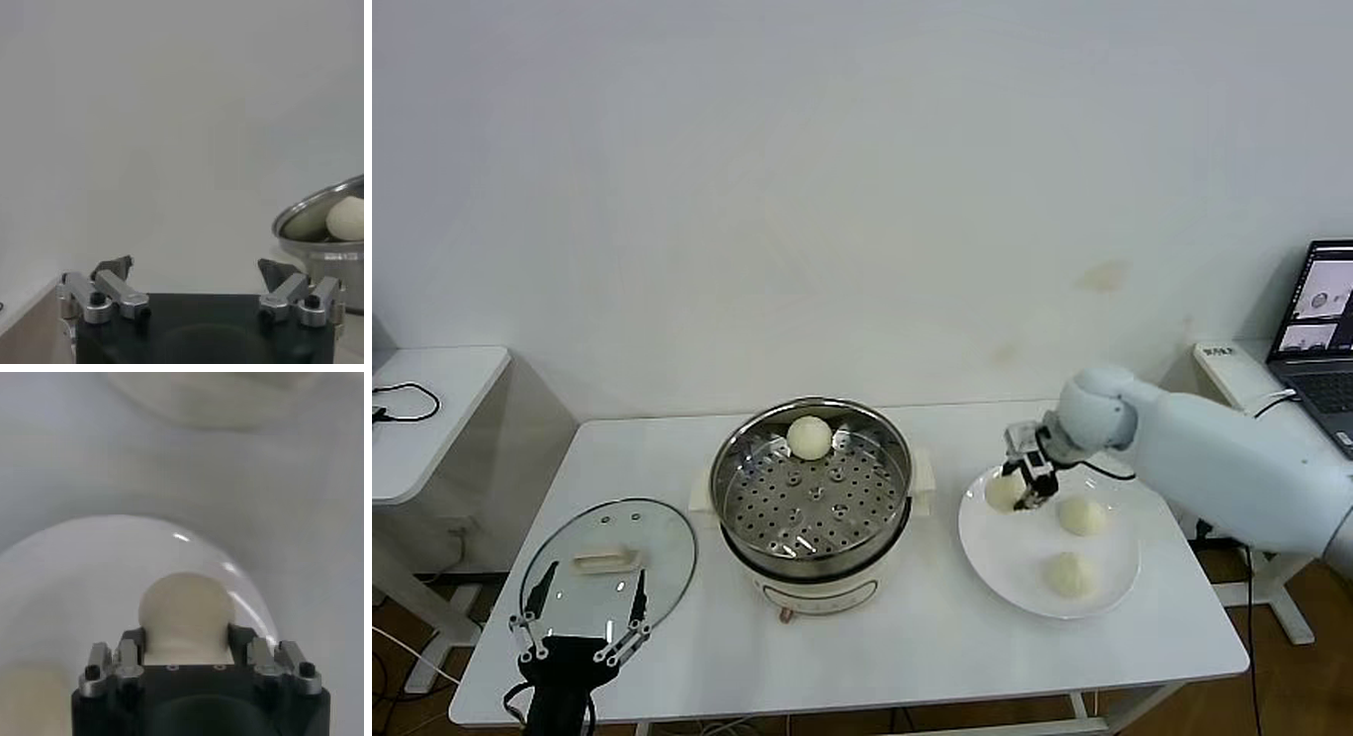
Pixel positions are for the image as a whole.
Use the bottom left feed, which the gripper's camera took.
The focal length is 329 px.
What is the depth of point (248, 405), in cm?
34.4
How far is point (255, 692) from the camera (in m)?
0.148
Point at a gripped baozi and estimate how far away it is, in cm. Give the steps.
Pixel: (187, 609)
Endpoints: (139, 618), (234, 618)
Apparent size = 234 - 139 = 95 px
Real size ≈ 6.9 cm
Distance from the camera = focal length × real size / apparent size = 329 × 6.9 / 95 = 23.9 cm
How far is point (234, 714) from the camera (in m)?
0.129
